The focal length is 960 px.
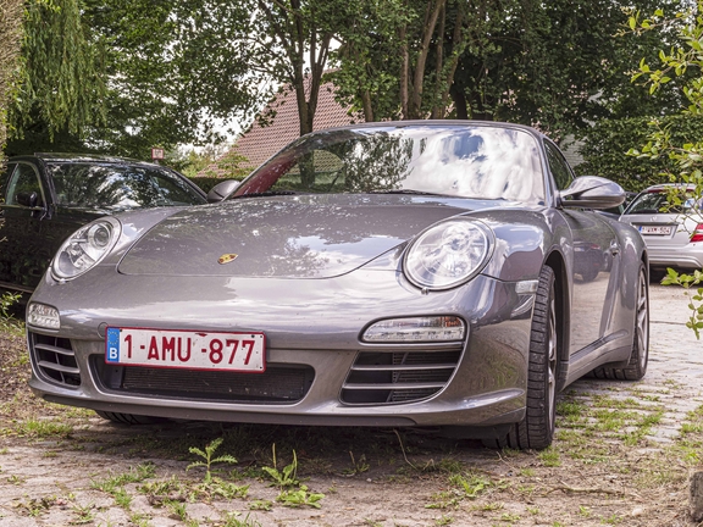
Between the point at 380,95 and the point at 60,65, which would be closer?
the point at 60,65

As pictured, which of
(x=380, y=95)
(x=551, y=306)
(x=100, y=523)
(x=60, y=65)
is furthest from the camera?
(x=380, y=95)

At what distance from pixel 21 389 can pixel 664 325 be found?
6308 millimetres

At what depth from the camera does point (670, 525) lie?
9.13 feet

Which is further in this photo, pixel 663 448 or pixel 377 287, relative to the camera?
pixel 663 448

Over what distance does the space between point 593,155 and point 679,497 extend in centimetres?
1797

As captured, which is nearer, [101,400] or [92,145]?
[101,400]

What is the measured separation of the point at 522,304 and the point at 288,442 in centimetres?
106

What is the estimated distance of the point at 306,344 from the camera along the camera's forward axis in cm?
307

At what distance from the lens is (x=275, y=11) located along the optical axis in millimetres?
18845

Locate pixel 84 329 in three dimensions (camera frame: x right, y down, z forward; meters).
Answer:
(-0.92, 0.23, 3.30)

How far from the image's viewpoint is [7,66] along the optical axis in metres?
4.72

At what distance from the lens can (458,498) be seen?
10.1ft

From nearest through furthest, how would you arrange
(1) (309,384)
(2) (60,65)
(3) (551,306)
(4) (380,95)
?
(1) (309,384) < (3) (551,306) < (2) (60,65) < (4) (380,95)

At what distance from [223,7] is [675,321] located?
489 inches

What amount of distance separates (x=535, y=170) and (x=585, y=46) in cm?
1807

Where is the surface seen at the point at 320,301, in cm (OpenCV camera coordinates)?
(-10, 13, 315)

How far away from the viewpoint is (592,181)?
172 inches

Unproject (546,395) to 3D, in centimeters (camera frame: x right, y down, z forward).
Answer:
(73, 50, 362)

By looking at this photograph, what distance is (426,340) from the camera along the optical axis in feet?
10.1

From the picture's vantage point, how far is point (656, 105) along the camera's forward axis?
22.4 meters

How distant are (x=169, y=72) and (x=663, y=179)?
11.1 metres

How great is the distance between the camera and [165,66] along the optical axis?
21006 millimetres
